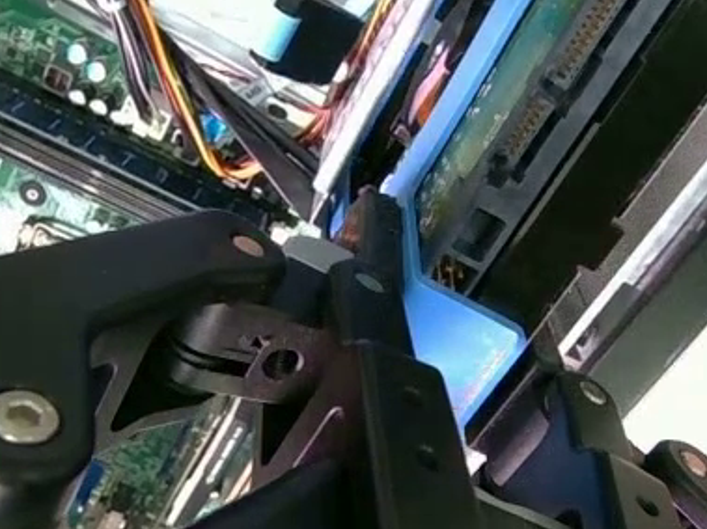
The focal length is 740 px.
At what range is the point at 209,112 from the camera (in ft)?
0.927

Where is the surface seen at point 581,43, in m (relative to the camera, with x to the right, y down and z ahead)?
(0.039, -0.037, 0.126)

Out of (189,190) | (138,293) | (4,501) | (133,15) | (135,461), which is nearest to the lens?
(4,501)

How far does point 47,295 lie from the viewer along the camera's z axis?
0.082 m

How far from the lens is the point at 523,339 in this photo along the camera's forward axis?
134 mm

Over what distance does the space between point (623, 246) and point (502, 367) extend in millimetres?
76

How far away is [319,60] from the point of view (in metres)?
0.131

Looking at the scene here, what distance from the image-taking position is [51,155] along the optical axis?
32.5 centimetres

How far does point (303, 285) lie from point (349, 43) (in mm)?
48

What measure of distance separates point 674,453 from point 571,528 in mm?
33

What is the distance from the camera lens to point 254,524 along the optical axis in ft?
0.231

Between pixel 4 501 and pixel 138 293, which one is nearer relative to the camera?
pixel 4 501

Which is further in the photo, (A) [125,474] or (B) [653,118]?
(A) [125,474]

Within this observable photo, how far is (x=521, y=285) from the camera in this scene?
142 mm

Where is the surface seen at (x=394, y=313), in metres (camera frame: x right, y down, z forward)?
(0.006, 0.007, 0.110)

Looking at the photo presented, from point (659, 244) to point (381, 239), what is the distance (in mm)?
89

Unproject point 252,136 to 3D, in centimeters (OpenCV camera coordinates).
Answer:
(-3.6, -4.6, 27.2)

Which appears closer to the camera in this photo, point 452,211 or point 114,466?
point 452,211

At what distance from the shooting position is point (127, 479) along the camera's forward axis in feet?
1.383

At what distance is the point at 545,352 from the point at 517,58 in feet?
0.177

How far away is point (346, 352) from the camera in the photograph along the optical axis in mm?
96

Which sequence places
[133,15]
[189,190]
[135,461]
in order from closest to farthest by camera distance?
1. [133,15]
2. [189,190]
3. [135,461]

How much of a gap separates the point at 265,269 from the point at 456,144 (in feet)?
0.188
